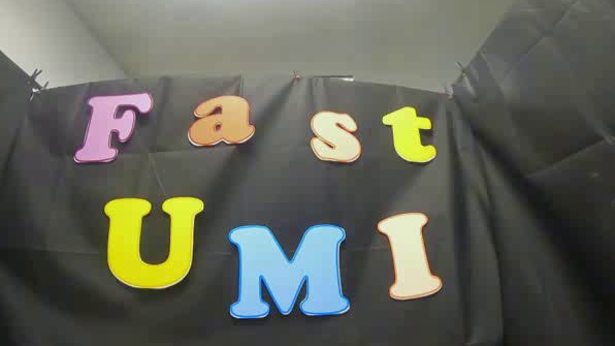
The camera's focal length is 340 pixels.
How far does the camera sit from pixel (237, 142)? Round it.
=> 112 cm, roughly.
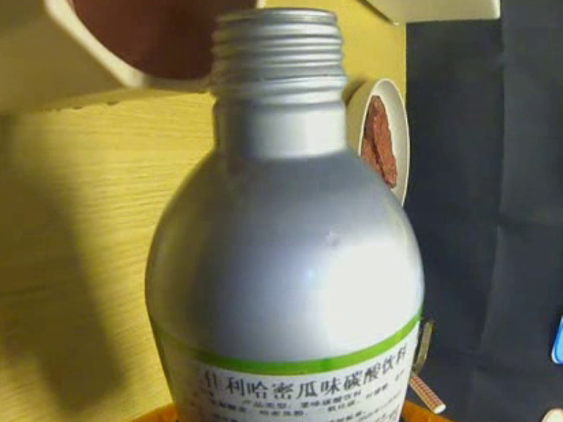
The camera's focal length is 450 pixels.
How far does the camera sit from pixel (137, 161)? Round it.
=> 28 cm, roughly.
